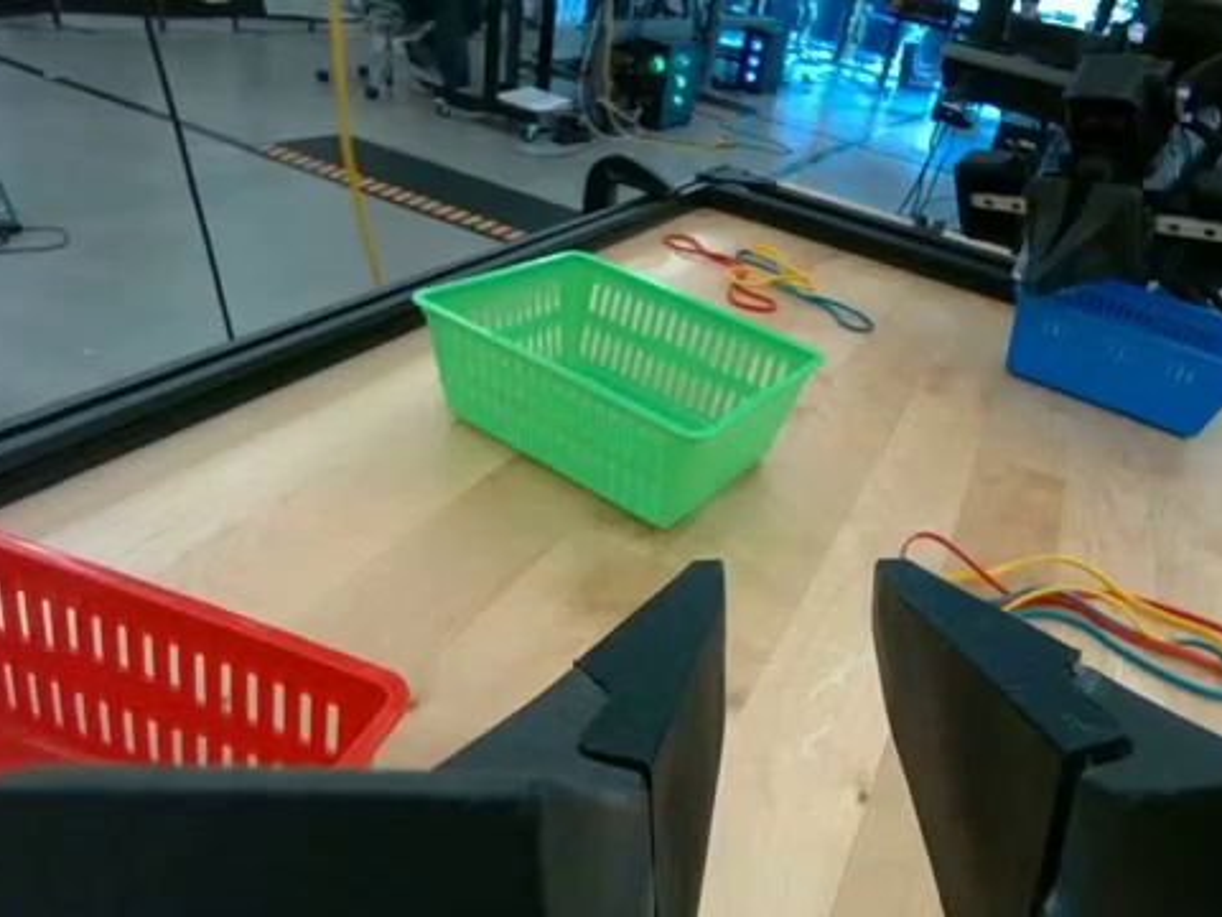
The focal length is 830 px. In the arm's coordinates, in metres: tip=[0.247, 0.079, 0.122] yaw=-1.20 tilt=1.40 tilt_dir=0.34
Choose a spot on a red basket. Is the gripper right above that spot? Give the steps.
Red basket: at (72, 666)
Going straight down, the gripper lands: below the picture
Offset right in the picture ≈ -0.155 m
Offset up in the picture ≈ 0.066 m
Picture right, in the arm's axes = (cos(yaw), sin(yaw)) = (cos(-1.20), sin(-1.20)) = (0.362, -0.932)
Picture up, in the arm's axes = (-sin(yaw), cos(yaw)) = (0.932, 0.362)
Move = offset right × picture right + offset up × picture up = -0.155 × (0.362, -0.932) + 0.066 × (0.932, 0.362) = (0.005, 0.168) m
New position = tip + move = (0.247, 0.079) + (0.005, 0.168) = (0.252, 0.247) m
Length of the move = √(0.005² + 0.168²) = 0.168 m
Lined up (within 0.02 m)? 0.168 ≥ 0.02, so no
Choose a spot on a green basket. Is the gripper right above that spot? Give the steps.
Green basket: at (622, 406)
Going straight down, the gripper lands: below the picture
Offset right in the picture ≈ -0.035 m
Offset up in the picture ≈ 0.194 m
Picture right, in the arm's axes = (cos(yaw), sin(yaw)) = (cos(-1.20), sin(-1.20)) = (0.362, -0.932)
Picture up, in the arm's axes = (-sin(yaw), cos(yaw)) = (0.932, 0.362)
Move = offset right × picture right + offset up × picture up = -0.035 × (0.362, -0.932) + 0.194 × (0.932, 0.362) = (0.168, 0.103) m
New position = tip + move = (0.247, 0.079) + (0.168, 0.103) = (0.415, 0.182) m
Length of the move = √(0.168² + 0.103²) = 0.197 m
Lined up (within 0.02 m)? 0.197 ≥ 0.02, so no
